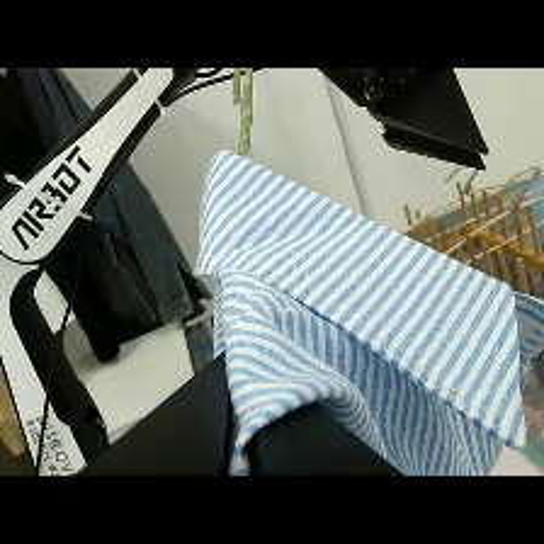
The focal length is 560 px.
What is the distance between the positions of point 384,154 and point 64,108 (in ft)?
2.119

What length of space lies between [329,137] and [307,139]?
0.149 ft

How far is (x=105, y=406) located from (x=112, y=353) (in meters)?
0.206

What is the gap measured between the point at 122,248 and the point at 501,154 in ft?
2.719

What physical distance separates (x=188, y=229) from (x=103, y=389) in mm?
376

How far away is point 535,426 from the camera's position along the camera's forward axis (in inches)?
24.23

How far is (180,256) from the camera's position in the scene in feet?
3.918

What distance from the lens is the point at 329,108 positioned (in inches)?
44.46

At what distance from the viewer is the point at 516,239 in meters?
0.927

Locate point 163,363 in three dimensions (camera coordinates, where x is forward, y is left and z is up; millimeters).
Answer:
(1056, 137, -115)

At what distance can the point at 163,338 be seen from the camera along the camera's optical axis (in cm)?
115.2

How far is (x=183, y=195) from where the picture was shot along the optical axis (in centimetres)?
115.8

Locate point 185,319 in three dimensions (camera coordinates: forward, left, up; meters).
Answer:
(1.206, 0.109, -0.037)

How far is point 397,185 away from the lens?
3.927ft

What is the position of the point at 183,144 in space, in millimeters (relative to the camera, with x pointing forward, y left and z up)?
(1126, 106, 320)

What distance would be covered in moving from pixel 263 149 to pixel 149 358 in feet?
1.600

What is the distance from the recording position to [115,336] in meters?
1.217

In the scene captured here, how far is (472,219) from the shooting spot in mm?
1062
